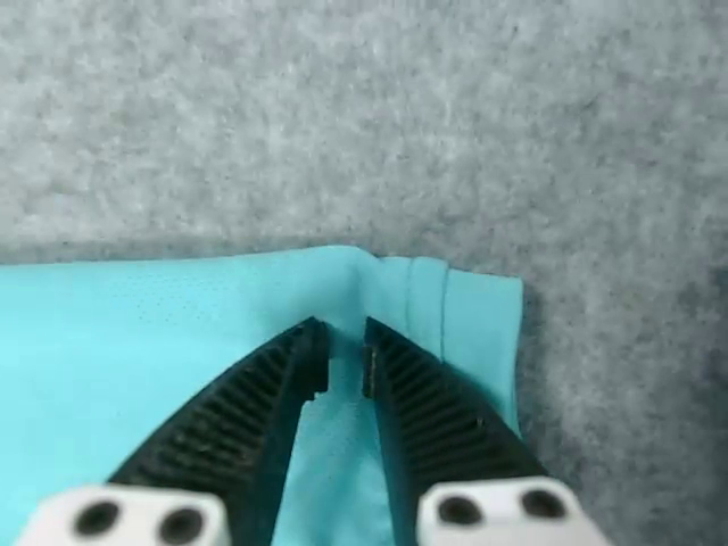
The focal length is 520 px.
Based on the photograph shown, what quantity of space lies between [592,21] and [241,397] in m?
0.104

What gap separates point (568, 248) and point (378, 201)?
0.044m

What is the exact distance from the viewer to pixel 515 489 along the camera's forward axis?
0.252 feet

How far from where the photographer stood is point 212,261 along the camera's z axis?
120mm

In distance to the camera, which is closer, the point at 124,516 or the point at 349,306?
the point at 124,516

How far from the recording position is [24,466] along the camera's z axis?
0.127 m

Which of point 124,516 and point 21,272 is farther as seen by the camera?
point 21,272

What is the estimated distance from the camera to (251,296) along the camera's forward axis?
0.119 metres

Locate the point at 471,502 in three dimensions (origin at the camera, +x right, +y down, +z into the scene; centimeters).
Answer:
(1.7, 3.4, 7.5)

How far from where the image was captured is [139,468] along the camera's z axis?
0.084m

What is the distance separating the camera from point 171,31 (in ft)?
0.373

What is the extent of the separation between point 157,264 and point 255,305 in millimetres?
25

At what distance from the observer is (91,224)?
0.403ft

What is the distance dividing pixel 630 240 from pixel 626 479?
5.8cm

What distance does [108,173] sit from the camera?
12.1cm

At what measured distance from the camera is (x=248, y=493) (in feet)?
0.264

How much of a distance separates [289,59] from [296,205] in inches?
1.24

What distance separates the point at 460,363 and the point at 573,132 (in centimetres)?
5.6

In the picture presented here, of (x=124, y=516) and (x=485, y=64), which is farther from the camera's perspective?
(x=485, y=64)

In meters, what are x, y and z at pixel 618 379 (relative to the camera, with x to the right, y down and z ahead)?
(0.061, 0.026, 0.121)

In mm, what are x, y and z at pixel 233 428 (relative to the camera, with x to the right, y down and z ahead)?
(-22, 29, 92)
